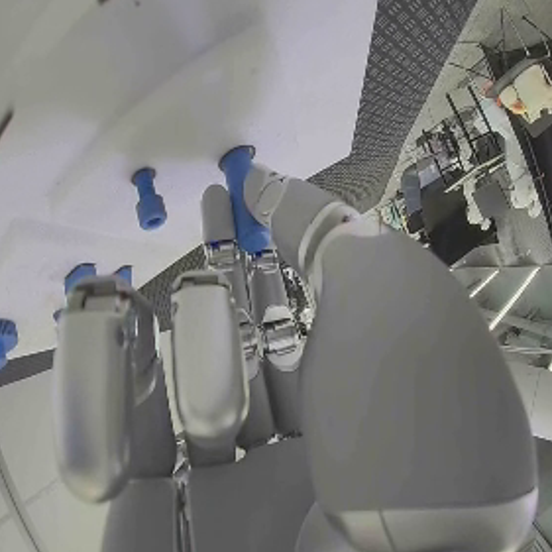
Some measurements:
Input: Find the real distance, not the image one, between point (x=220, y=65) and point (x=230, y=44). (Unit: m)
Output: 0.008 m
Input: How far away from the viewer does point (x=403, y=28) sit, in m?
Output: 0.104 m
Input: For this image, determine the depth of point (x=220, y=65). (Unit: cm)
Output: 8.5 cm
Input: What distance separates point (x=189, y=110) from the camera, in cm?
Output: 9.5 cm
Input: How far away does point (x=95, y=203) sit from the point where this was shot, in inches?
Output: 4.3 in
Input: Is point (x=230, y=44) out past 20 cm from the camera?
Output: no
